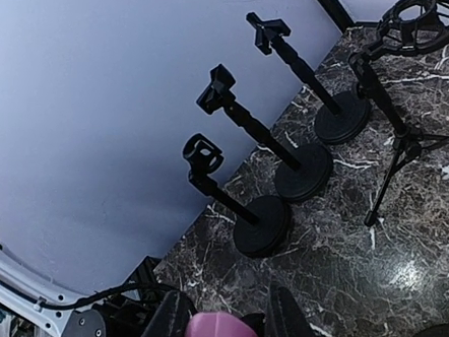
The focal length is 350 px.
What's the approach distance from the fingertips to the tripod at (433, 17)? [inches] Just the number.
9.7
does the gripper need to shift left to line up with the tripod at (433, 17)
No.
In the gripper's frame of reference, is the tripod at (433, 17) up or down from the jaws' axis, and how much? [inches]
up 2.4
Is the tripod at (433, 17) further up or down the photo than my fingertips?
Up.
